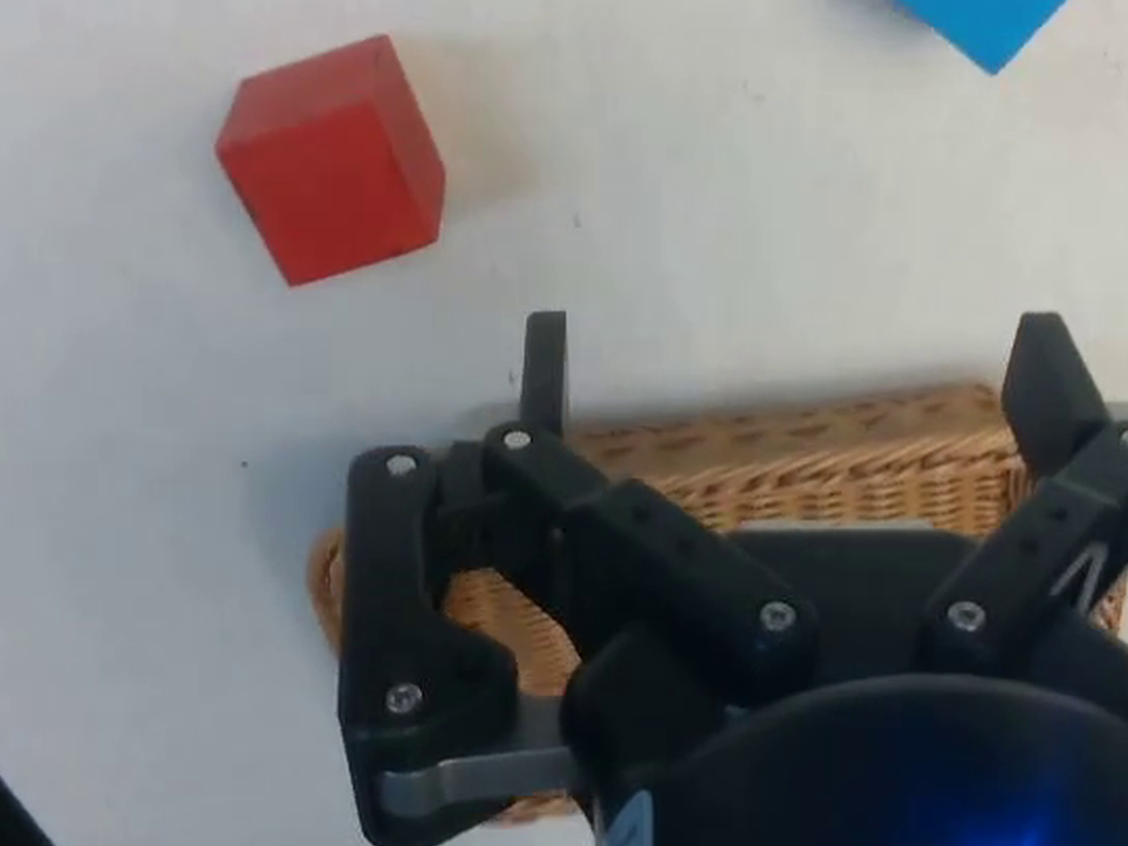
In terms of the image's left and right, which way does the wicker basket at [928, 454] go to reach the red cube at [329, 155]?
left
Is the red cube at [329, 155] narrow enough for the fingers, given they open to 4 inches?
yes
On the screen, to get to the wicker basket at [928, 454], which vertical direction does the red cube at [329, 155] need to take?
down
